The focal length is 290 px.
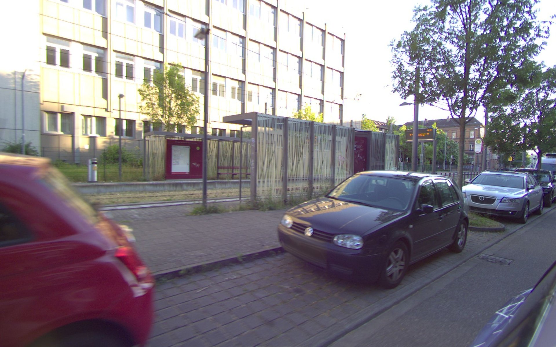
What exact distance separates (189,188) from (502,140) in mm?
17705

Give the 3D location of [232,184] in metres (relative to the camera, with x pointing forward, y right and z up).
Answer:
(17.86, -2.56, -0.87)

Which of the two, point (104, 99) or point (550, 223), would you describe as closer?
point (550, 223)

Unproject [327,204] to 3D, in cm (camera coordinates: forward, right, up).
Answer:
(426, 79, -48)

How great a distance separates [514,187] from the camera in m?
8.76

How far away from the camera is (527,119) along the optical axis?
16.5 meters

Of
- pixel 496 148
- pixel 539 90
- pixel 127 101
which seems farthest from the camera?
pixel 127 101

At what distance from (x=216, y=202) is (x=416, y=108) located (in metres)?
12.0

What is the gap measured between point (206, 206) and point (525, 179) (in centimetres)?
997

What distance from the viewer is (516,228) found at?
753 cm

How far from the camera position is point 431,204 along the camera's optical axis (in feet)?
13.3

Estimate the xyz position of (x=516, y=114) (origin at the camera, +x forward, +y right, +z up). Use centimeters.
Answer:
(1809, 1526, 339)

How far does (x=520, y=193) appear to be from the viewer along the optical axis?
834 cm

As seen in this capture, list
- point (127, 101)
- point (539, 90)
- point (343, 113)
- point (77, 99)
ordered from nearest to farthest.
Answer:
point (539, 90), point (77, 99), point (127, 101), point (343, 113)

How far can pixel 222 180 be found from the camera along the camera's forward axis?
18.2 m

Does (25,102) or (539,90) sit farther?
(25,102)

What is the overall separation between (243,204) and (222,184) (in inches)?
381

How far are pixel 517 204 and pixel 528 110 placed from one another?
10.1m

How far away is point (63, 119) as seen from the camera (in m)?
21.6

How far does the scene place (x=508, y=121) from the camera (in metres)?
15.8

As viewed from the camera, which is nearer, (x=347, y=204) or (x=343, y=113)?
(x=347, y=204)

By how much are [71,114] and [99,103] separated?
6.80 ft

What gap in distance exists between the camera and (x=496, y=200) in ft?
27.3
